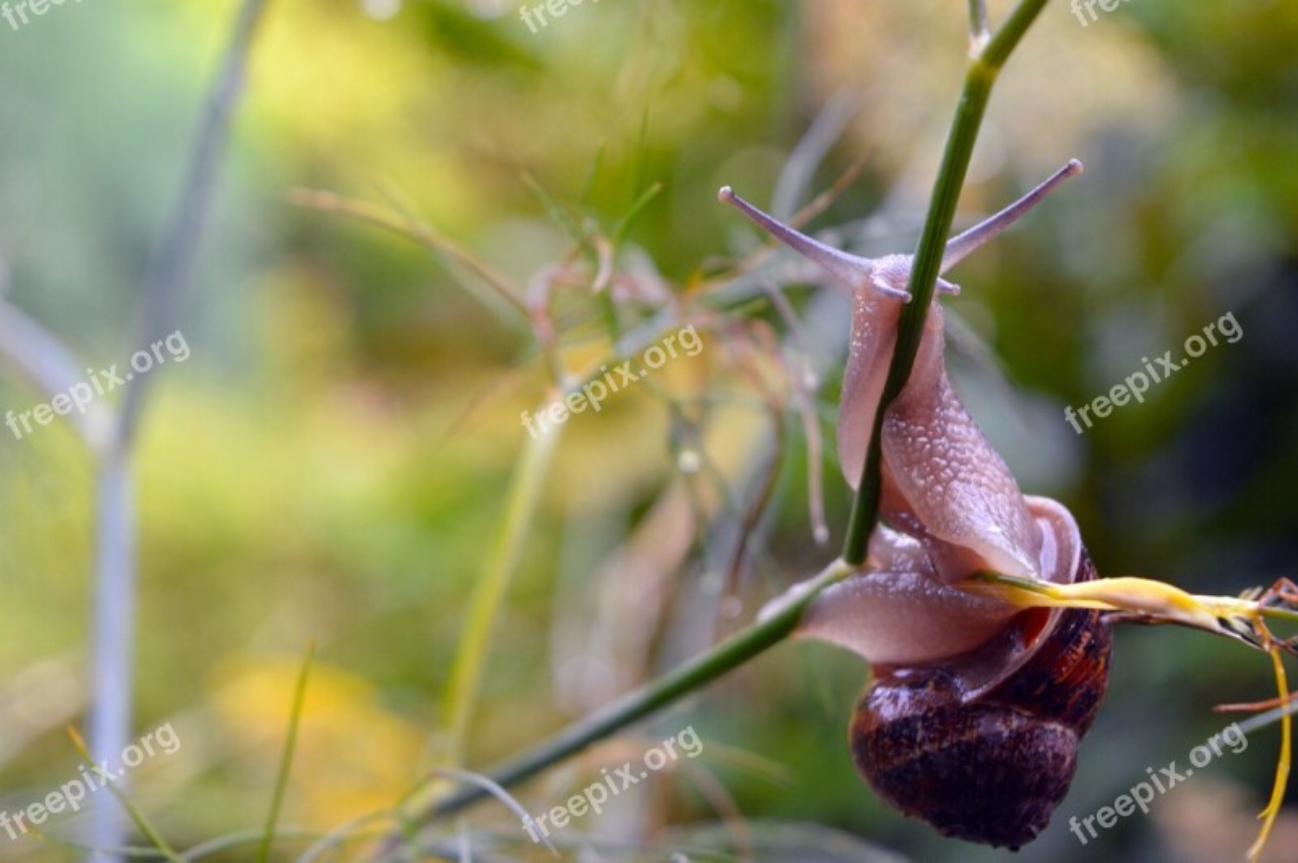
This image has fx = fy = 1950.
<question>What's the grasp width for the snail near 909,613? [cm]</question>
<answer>The snail near 909,613 is roughly 2.6 cm across.</answer>
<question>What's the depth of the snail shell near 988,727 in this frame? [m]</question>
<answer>Seen from the camera, the snail shell near 988,727 lies at a depth of 0.175 m.</answer>
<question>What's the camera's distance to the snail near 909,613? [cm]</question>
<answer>Seen from the camera, the snail near 909,613 lies at a depth of 18.0 cm.</answer>
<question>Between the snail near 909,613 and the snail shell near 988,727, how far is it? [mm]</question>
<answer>From the snail shell near 988,727 to the snail near 909,613 it is 13 mm.</answer>
